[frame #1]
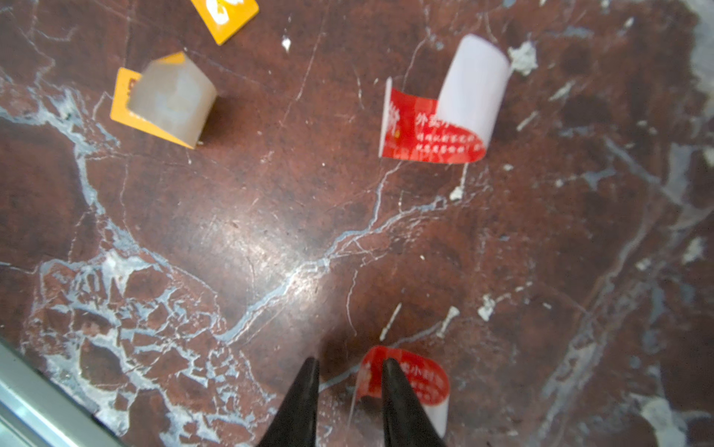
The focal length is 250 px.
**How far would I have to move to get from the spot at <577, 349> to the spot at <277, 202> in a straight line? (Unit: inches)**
4.8 inches.

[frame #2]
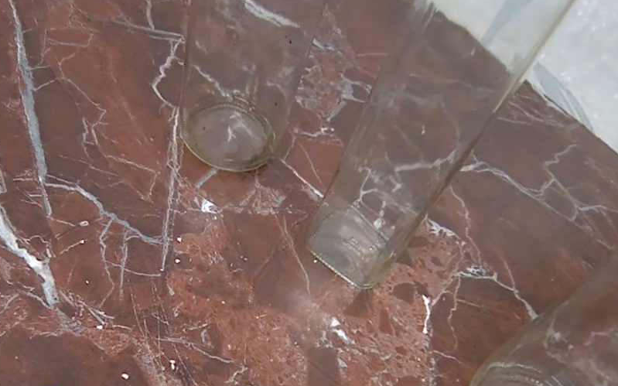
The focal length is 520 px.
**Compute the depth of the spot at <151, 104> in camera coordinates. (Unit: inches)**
15.3 inches.

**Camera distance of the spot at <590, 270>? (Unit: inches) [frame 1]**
3.4 inches.

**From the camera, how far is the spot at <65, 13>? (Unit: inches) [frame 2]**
16.7 inches.

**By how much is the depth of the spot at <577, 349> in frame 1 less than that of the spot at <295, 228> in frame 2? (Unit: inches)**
10.3 inches.

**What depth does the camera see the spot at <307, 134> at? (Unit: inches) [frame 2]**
16.5 inches.

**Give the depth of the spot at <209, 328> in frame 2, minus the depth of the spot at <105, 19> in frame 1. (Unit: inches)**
7.2 inches.

